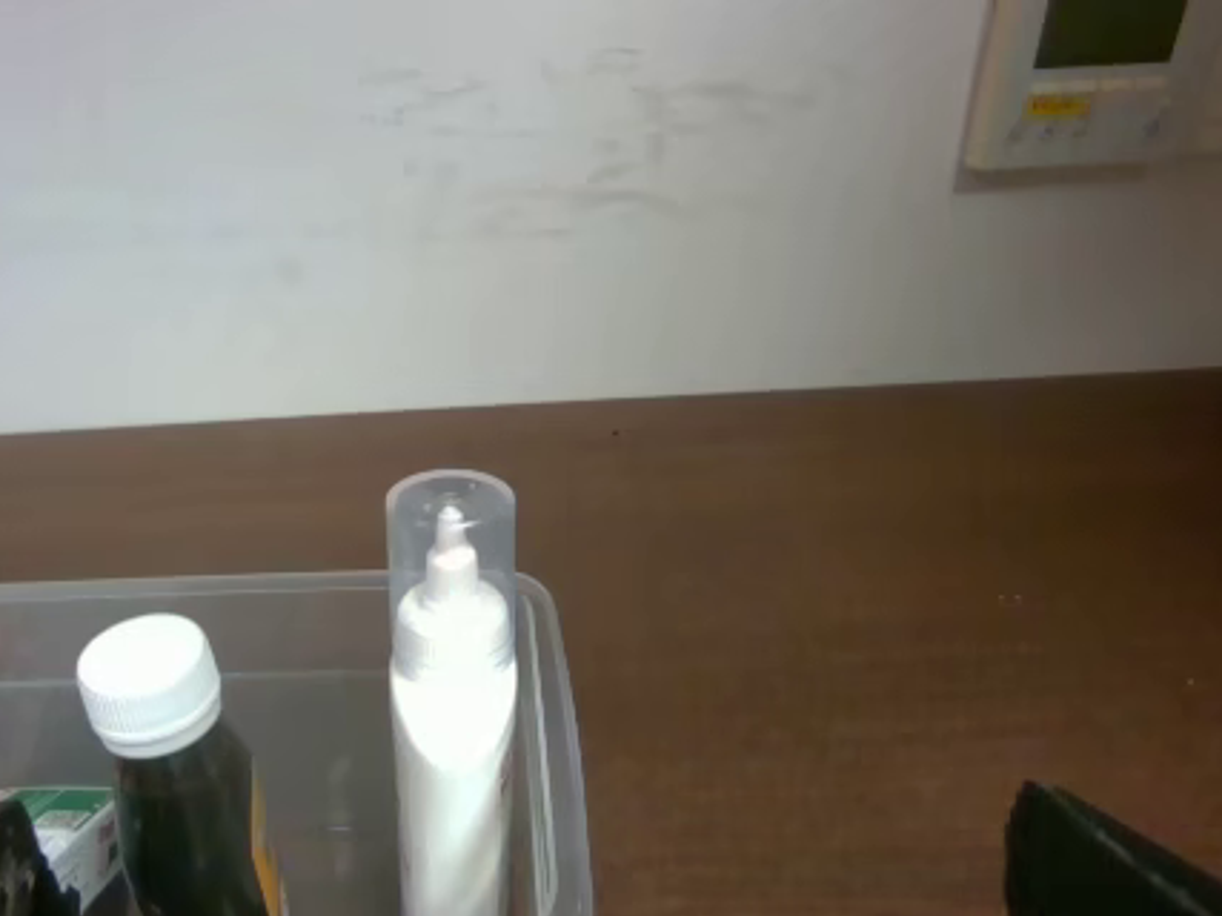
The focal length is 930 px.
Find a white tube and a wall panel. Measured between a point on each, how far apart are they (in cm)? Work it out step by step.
White tube: at (450, 728), depth: about 20.8 cm
Wall panel: at (1140, 70), depth: about 53.7 cm
Offset across the image: about 49.6 cm
Depth offset = 53.7 - 20.8 = 32.9 cm
Distance = sqrt(offset across the image^2 + depth offset^2) = sqrt(49.6^2 + 32.9^2) = 59.5 cm
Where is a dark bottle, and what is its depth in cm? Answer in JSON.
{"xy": [176, 788], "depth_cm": 20.0}
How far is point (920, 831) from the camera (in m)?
0.305
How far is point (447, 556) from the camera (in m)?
0.209
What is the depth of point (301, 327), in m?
0.602
